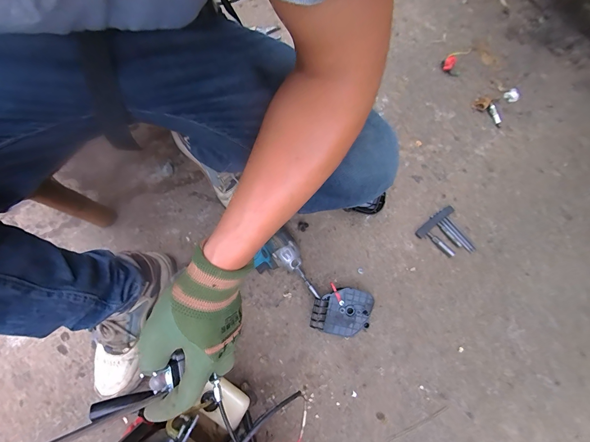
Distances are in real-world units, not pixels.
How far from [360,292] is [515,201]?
1.155 ft

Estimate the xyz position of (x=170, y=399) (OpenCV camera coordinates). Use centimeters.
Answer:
(-11.7, 16.7, 26.8)

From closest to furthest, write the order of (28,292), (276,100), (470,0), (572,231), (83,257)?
(276,100)
(28,292)
(83,257)
(572,231)
(470,0)

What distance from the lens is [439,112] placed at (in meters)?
0.65

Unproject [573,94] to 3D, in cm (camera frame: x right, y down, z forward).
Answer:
(59.4, -26.9, 61.1)

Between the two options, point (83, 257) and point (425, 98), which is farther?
point (425, 98)

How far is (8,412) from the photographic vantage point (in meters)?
0.58

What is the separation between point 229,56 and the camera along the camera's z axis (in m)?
0.34

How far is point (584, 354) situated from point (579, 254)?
6.93 inches

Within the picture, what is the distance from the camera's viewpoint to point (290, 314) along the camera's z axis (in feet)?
1.92

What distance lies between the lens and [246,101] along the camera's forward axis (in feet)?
1.08

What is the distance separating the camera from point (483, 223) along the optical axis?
0.57 m

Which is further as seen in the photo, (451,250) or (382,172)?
(451,250)

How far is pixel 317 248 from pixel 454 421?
1.268 ft

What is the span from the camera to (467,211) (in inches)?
22.96

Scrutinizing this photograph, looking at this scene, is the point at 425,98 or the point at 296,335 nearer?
the point at 296,335

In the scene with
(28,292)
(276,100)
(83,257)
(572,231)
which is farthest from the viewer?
(572,231)

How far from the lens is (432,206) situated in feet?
1.97

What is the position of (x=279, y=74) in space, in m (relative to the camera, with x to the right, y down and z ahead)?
(-0.018, -0.169, 0.330)

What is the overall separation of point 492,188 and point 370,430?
0.52 m

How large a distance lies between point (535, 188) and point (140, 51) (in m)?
0.70

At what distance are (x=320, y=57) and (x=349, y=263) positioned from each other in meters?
0.45

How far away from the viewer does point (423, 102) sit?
0.66 metres
